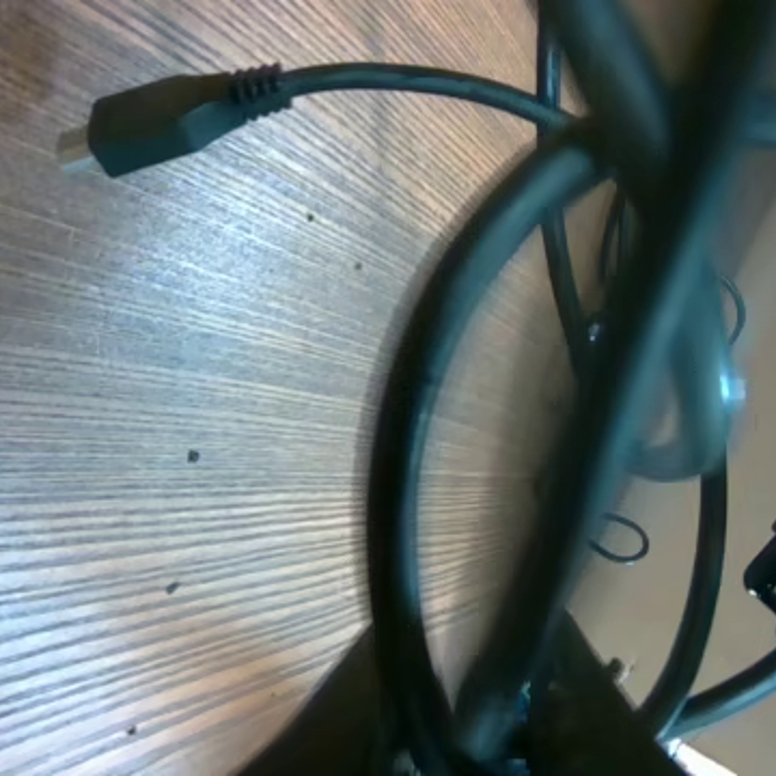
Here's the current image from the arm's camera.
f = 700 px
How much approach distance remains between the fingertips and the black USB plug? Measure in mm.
97
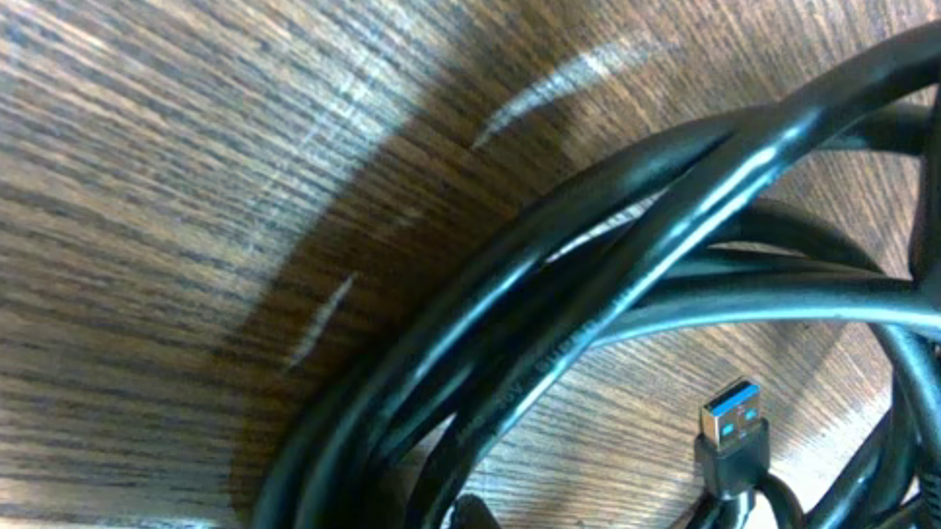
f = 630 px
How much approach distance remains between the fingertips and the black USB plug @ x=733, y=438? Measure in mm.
42
